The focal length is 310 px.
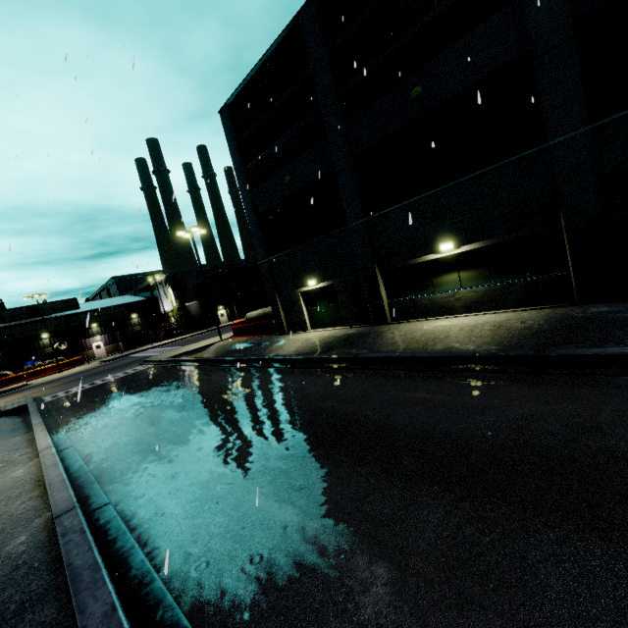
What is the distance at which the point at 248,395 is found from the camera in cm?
976

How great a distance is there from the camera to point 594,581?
8.13 ft

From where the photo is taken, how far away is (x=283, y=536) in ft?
12.3

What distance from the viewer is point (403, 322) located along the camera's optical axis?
1458cm

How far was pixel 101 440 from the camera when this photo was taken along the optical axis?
9109mm

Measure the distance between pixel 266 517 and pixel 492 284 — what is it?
1133 centimetres

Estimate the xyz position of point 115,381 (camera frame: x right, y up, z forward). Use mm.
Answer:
(-12973, -4388, 20500)

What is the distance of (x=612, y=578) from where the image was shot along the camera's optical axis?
2465 millimetres

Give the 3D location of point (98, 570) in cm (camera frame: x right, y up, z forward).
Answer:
(-243, -290, 354)

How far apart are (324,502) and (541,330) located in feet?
27.0

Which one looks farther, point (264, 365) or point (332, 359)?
point (264, 365)

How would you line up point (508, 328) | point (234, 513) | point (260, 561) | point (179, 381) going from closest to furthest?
point (260, 561) → point (234, 513) → point (508, 328) → point (179, 381)

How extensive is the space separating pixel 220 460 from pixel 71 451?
549 centimetres

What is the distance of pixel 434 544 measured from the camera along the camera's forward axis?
124 inches

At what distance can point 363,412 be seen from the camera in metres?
6.53

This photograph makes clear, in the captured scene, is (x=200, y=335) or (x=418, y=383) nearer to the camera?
(x=418, y=383)

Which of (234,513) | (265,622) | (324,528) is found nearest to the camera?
(265,622)

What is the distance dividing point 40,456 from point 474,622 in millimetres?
10084

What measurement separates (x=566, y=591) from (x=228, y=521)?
367 centimetres

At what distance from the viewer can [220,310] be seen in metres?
55.2

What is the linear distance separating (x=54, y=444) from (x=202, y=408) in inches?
181

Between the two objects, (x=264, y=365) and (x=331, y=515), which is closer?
(x=331, y=515)

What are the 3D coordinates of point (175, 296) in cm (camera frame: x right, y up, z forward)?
(-2197, 272, 4969)
